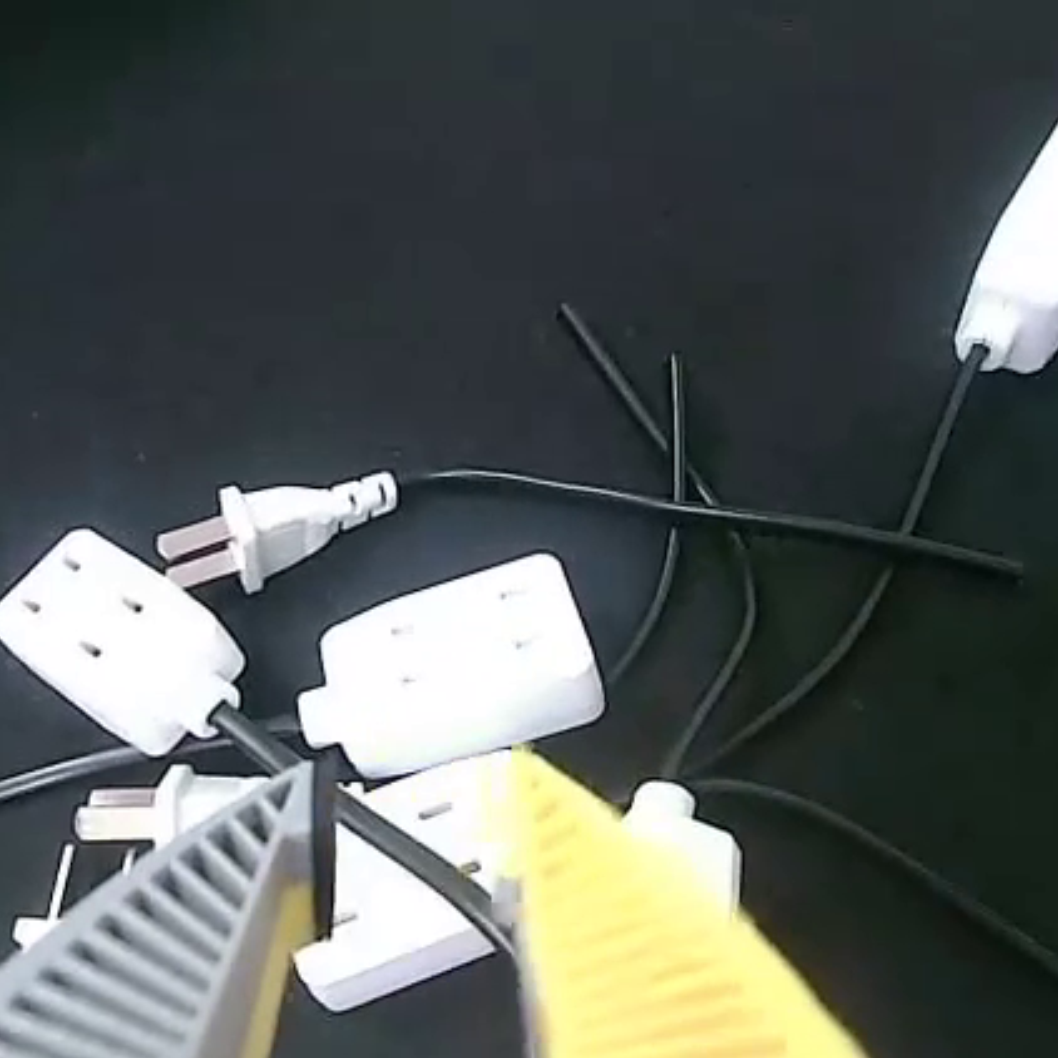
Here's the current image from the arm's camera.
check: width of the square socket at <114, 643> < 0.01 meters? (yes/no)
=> No
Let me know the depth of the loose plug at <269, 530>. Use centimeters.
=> 23.0 centimeters
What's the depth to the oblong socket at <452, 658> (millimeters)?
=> 206 millimeters
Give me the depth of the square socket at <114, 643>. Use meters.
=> 0.216 meters
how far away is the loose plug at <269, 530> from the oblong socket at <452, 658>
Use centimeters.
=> 4.9 centimeters
